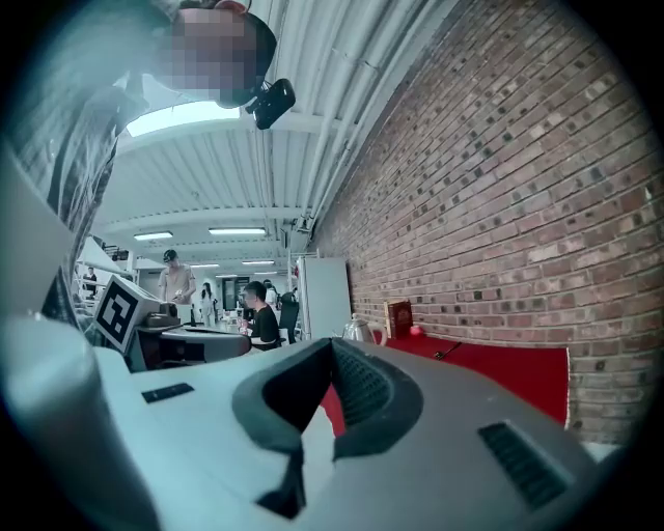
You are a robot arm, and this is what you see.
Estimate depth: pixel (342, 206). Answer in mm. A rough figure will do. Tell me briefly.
The depth of pixel (342, 206) is 1983 millimetres.
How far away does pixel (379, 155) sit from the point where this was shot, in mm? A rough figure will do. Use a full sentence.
In this image, the depth of pixel (379, 155) is roughly 1162 millimetres.
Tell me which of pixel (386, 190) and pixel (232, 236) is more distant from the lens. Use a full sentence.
Looking at pixel (386, 190) and pixel (232, 236), the one further back is pixel (232, 236).
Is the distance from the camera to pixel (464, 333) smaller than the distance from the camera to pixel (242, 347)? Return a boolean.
false
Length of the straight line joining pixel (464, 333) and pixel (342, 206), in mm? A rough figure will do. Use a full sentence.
Pixel (342, 206) lies at a distance from pixel (464, 333) of about 1832 millimetres.
